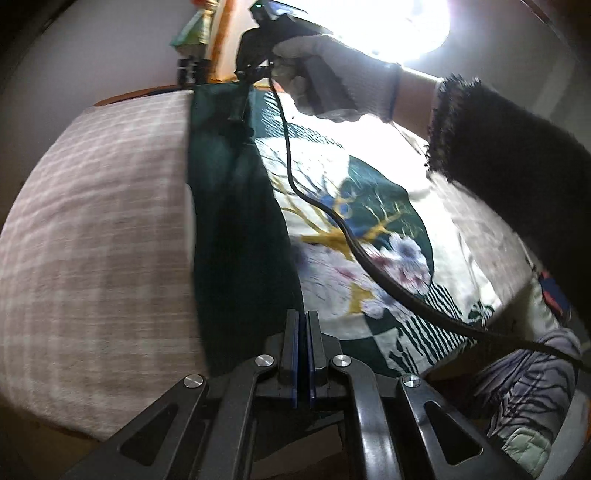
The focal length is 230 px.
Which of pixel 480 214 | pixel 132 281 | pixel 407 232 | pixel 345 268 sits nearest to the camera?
pixel 132 281

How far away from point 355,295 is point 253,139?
0.225 metres

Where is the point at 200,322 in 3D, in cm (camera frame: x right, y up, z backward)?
(-6.3, -4.7, -13.3)

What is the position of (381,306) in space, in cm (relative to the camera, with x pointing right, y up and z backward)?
(7.0, -4.6, -17.3)

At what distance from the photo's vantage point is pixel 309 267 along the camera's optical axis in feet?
0.584

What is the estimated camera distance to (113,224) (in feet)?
0.495

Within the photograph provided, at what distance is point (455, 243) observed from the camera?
0.873 ft

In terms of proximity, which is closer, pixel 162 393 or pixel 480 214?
pixel 162 393

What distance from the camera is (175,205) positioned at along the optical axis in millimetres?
179

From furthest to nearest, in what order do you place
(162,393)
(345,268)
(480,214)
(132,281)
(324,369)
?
(480,214) > (345,268) > (132,281) > (162,393) > (324,369)

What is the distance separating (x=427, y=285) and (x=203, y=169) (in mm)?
259

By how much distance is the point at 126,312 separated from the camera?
120 millimetres

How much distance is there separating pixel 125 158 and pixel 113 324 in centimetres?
20.1

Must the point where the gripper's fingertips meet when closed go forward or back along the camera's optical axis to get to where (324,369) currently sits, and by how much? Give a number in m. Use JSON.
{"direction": "back", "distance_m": 0.058}

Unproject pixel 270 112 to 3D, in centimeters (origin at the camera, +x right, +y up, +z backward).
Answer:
(-4.3, 23.1, -32.3)

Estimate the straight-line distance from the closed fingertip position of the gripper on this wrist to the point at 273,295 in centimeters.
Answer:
2.7

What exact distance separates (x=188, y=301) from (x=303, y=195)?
14.8 cm

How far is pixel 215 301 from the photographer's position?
142 millimetres

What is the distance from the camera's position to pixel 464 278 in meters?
0.226

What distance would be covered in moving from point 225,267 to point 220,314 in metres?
0.034

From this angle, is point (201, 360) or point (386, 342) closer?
point (201, 360)

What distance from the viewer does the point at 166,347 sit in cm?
11.8

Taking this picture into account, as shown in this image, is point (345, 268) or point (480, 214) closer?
point (345, 268)

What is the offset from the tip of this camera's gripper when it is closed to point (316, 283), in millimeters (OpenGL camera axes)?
(16, 10, -41)

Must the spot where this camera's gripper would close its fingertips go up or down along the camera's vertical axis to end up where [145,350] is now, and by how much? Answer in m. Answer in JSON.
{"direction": "down", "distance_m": 0.030}

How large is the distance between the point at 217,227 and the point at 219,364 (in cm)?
10.4

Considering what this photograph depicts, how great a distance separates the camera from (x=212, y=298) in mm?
143
